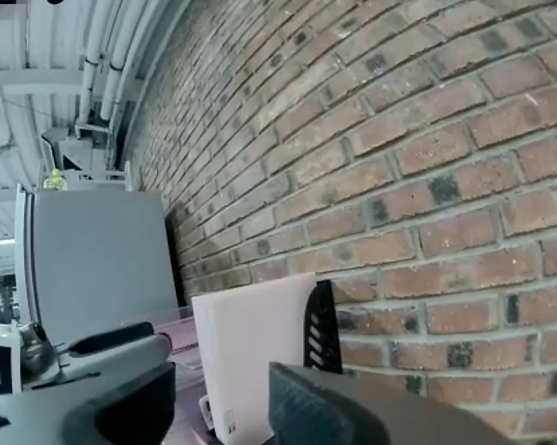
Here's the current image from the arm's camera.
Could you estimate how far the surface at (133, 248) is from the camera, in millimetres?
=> 589
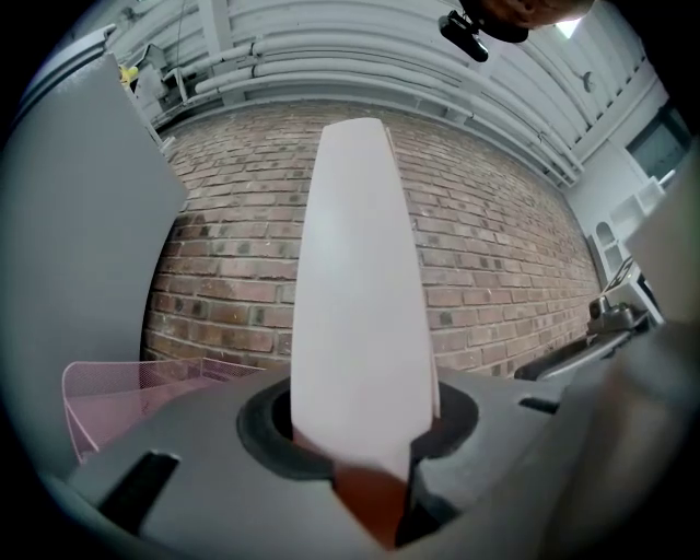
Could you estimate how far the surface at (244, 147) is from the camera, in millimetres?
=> 538
